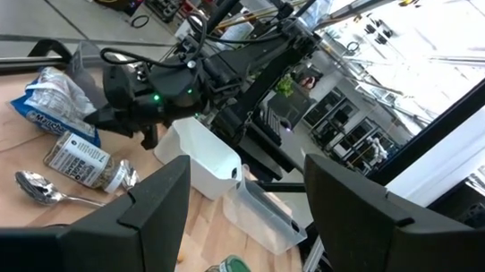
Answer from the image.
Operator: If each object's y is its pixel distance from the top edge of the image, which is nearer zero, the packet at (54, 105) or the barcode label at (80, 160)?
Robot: the packet
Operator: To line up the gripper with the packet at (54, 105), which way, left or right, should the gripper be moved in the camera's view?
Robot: left
